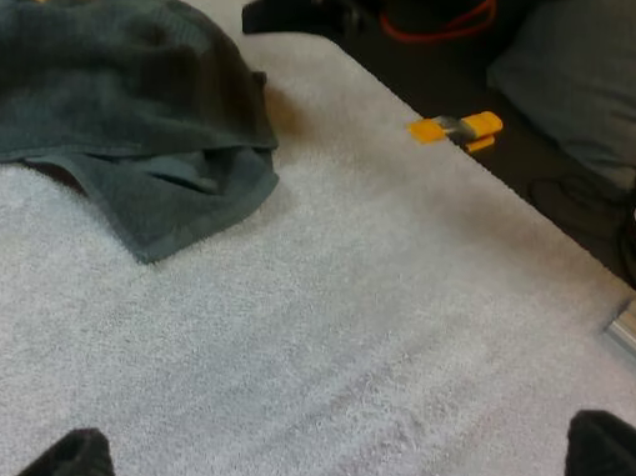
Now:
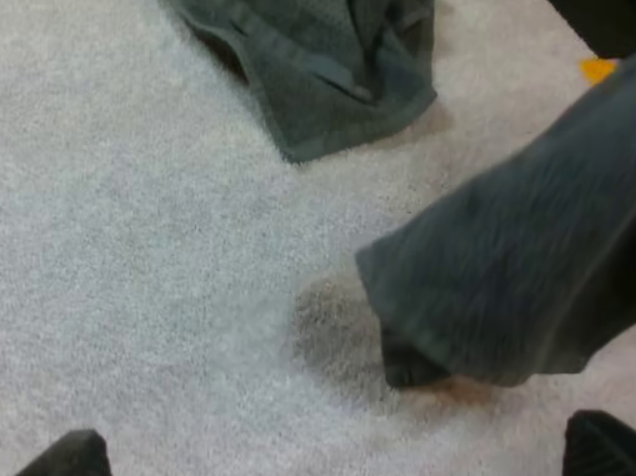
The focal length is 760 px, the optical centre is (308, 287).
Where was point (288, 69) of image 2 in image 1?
[128, 175]
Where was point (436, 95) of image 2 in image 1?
[279, 177]
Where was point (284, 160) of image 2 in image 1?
[138, 263]
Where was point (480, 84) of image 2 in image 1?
[319, 159]
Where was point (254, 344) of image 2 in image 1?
[131, 454]
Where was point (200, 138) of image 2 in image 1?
[49, 255]
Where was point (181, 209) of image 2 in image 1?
[38, 331]
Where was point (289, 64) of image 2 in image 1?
[129, 170]
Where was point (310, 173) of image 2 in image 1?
[167, 271]
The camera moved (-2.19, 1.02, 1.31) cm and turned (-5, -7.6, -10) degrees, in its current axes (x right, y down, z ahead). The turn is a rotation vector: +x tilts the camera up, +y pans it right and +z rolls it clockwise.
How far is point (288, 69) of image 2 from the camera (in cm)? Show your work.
Same point in image 1: (128, 175)
Lens distortion: small
Corrected for the turn = (128, 175) rotated by (5, 7.6, 10) degrees = (257, 88)
Disparity in x = 257 - 288 = -31 px
Pixels from centre = 257 - 308 = -51 px
Depth = (focal length * move right - pixels from centre * move ahead) / disparity = (760 * (-2.19) - (-51) * 1.31) / (-31) = (-1664.4 - (-66.81)) / (-31) = -1597.59 / (-31) = 51.5 cm
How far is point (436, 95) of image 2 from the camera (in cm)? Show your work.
Same point in image 1: (279, 177)
Lens distortion: small
Corrected for the turn = (279, 177) rotated by (5, 7.6, 10) degrees = (406, 113)
Disparity in x = 406 - 436 = -30 px
Pixels from centre = 406 - 308 = 98 px
Depth = (focal length * move right - pixels from centre * move ahead) / disparity = (760 * (-2.19) - 98 * 1.31) / (-30) = (-1664.4 - 128.38) / (-30) = -1792.78 / (-30) = 59.8 cm
